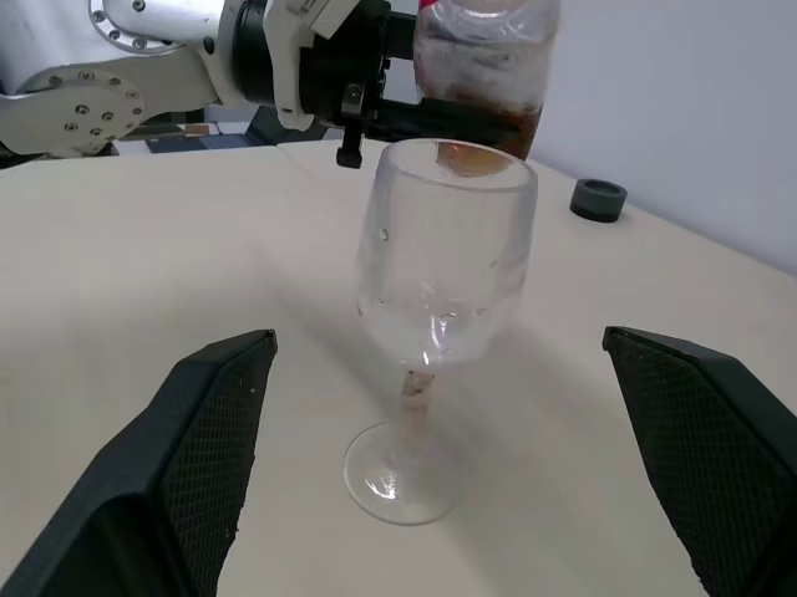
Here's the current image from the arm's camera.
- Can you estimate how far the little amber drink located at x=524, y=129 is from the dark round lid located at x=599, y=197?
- 40.9 centimeters
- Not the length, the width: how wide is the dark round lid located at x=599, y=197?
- 6.2 centimeters
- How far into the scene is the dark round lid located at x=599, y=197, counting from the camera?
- 60.3 centimeters
